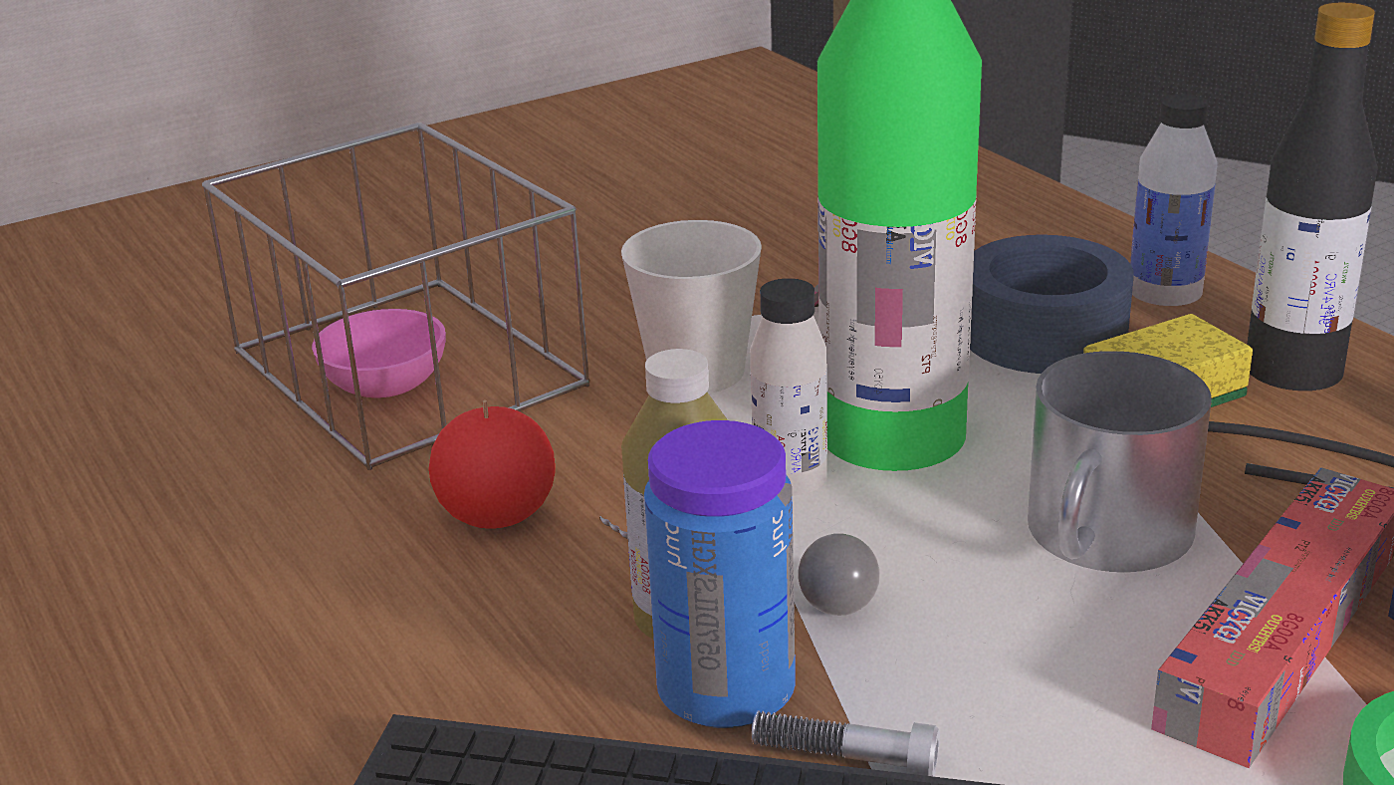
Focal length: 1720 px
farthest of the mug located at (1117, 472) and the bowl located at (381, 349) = bowl
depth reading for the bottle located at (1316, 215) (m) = 1.006
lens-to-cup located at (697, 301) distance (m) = 1.045
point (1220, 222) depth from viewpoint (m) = 3.080
